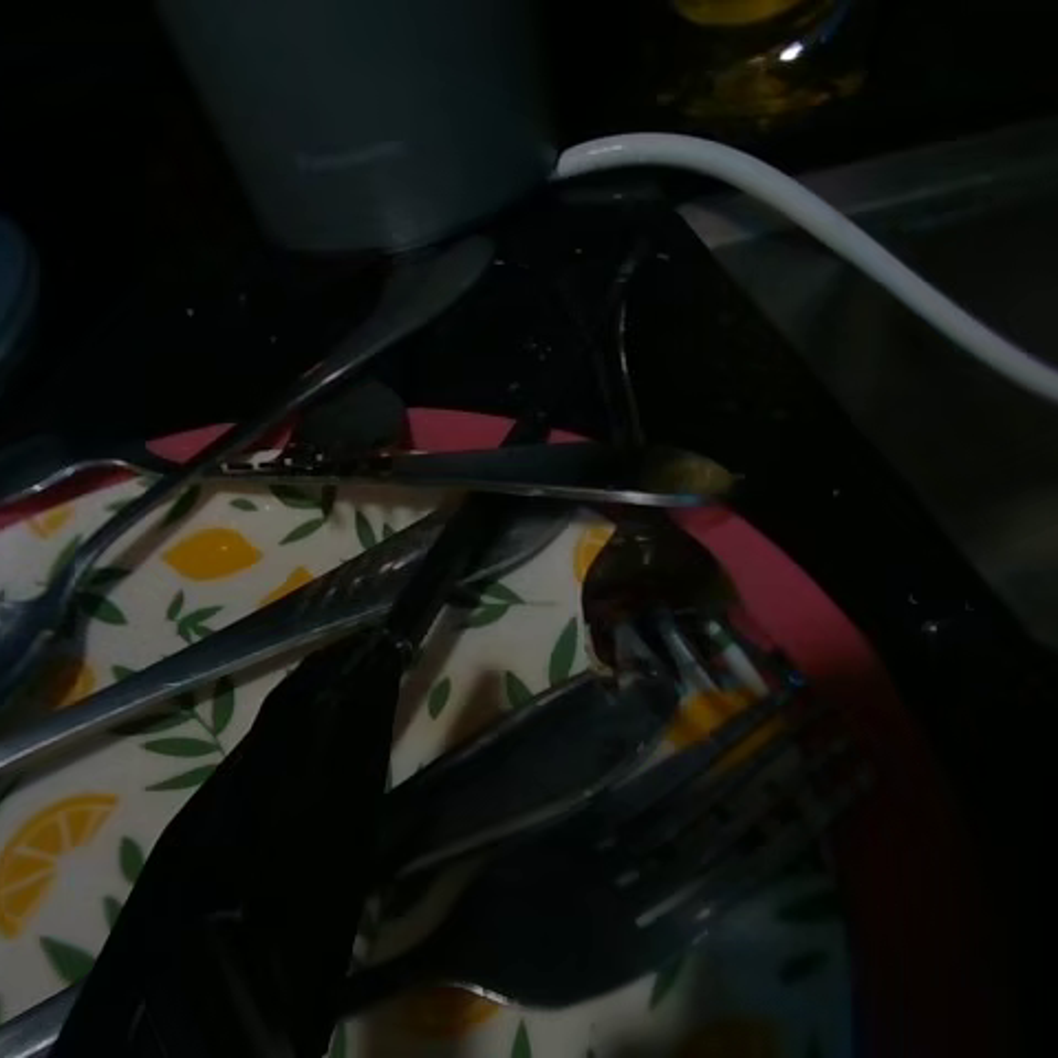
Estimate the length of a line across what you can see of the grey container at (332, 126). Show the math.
True size ≈ 10.2 cm
Edge pixels: (214, 126), (549, 126)
Size in pixels = 549 − 214 = 335 px
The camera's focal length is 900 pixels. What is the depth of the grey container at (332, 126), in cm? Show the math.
Depth = focal length × true size ÷ size in pixels = 900 × 10.2 ÷ 335 = 27.4 cm
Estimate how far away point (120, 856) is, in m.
0.120
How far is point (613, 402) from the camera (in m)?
0.207
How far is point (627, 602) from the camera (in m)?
0.130
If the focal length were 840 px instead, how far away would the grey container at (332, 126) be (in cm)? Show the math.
Depth = focal length × true size ÷ size in pixels = 840 × 10.2 ÷ 335 = 25.6 cm
